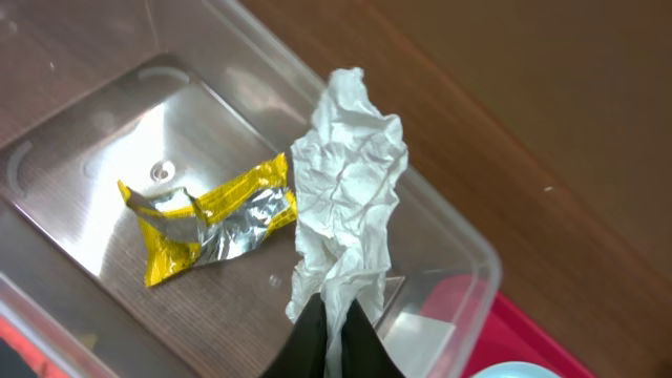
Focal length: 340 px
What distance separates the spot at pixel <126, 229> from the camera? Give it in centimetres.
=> The depth is 24.1 centimetres.
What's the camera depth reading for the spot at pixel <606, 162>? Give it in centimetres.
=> About 33.4 centimetres from the camera.
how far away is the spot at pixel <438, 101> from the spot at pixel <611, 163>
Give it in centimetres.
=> Straight line: 17.9 centimetres.
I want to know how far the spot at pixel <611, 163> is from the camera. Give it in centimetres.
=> Estimated at 33.2 centimetres.
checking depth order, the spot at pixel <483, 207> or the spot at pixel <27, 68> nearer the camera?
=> Closer: the spot at pixel <27, 68>
